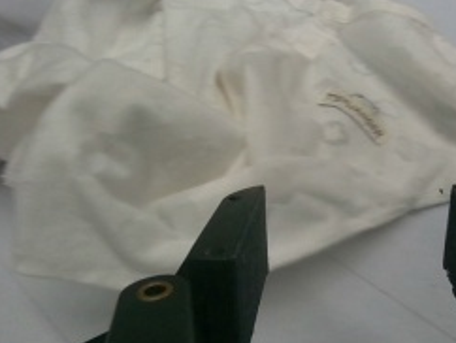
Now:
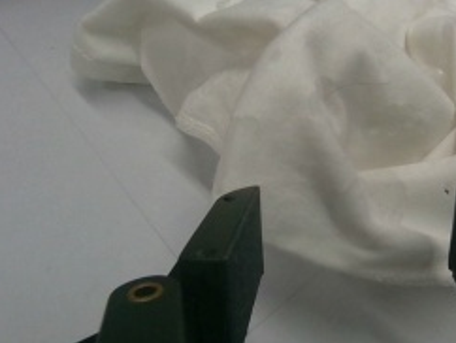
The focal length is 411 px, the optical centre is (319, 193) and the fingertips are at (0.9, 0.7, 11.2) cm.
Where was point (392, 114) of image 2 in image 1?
[183, 147]
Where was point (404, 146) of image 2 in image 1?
[202, 169]
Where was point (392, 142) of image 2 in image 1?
[191, 168]
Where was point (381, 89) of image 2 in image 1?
[167, 129]
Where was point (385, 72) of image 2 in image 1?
[166, 115]
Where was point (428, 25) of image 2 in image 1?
[232, 62]
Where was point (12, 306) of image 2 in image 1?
out of view
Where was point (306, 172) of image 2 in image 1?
[88, 218]
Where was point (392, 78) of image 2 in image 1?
[176, 118]
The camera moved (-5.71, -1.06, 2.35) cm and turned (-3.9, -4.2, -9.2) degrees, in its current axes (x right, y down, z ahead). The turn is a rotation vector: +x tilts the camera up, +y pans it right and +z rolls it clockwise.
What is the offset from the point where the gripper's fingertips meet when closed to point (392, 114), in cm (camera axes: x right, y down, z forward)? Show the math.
Match in image 1: (183, 147)
Lens distortion: small
With the camera's turn undone = (183, 147) rotated by (3.9, 4.2, 9.2) degrees = (225, 101)
Shift in x = 225 - 392 = -167 px
Pixels from centre = 225 - 319 = -94 px
Depth = (focal length × move right - pixels from centre × move ahead) / shift = (411 × (-5.71) - (-94) × 2.35) / (-167) = (-2346.81 - (-220.9)) / (-167) = -2125.91 / (-167) = 12.7 cm
Right of the camera = (x - centre x) × depth / focal length = (392 - 319) × 12.7 / 411 = 2.3 cm
Down from the camera = (y - centre y) × depth / focal length = (114 - 193) × 12.7 / 411 = -2.4 cm
From the fingertips = (right, down, depth) - fingertips = (2.3, -2.4, 12.7) - (0.9, 0.7, 11.2) = (1.4, -3.1, 1.5) cm
Would closing now pinch that exact spot? no
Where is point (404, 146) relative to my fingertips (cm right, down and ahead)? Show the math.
Match in image 1: (202, 169)
Lens distortion: small
With the camera's turn undone = (202, 169) rotated by (3.9, 4.2, 9.2) degrees = (241, 126)
Shift in x = 241 - 404 = -163 px
Pixels from centre = 241 - 319 = -78 px
Depth = (focal length × move right - pixels from centre × move ahead) / shift = (411 × (-5.71) - (-78) × 2.35) / (-163) = (-2346.81 - (-183.3)) / (-163) = -2163.51 / (-163) = 13.3 cm
Right of the camera = (x - centre x) × depth / focal length = (404 - 319) × 13.3 / 411 = 2.8 cm
Down from the camera = (y - centre y) × depth / focal length = (146 - 193) × 13.3 / 411 = -1.5 cm
From the fingertips = (right, down, depth) - fingertips = (2.8, -1.5, 13.3) - (0.9, 0.7, 11.2) = (1.9, -2.2, 2.1) cm
Would closing now pinch that exact spot? no
